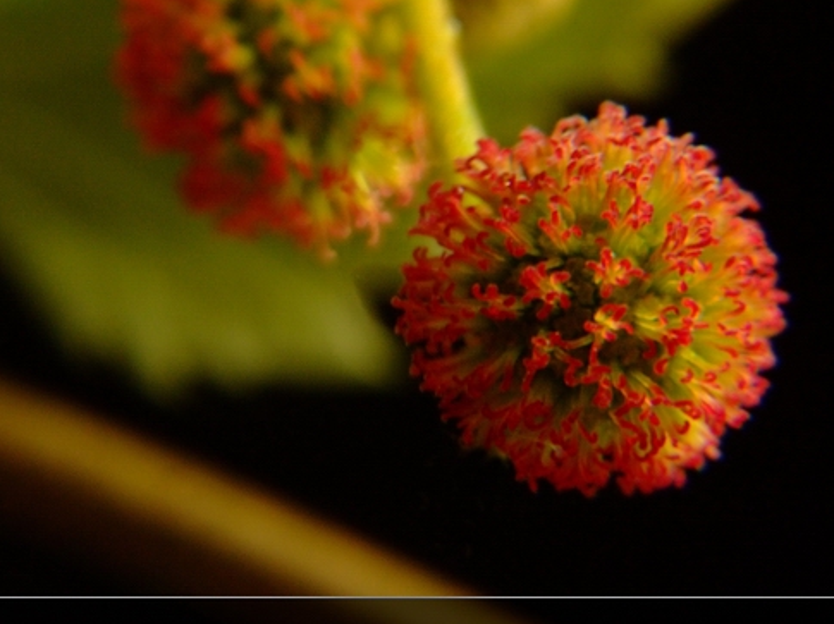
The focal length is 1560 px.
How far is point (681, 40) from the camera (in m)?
0.069
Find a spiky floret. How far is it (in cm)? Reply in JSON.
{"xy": [594, 303], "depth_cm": 5.7}
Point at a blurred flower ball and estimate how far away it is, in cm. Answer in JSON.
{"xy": [279, 59], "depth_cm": 6.0}
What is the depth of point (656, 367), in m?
0.058
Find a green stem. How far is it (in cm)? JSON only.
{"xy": [429, 2], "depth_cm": 6.2}
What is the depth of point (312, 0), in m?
0.060
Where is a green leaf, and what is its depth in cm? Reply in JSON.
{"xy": [59, 128], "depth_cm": 6.8}
